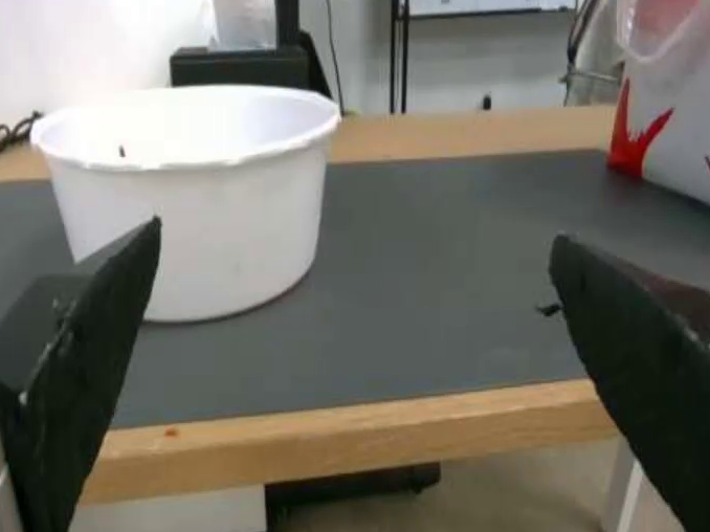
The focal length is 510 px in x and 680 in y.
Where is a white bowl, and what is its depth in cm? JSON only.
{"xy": [191, 193], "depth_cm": 30.9}
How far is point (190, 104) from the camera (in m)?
0.50
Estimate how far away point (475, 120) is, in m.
0.84
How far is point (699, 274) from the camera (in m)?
0.39
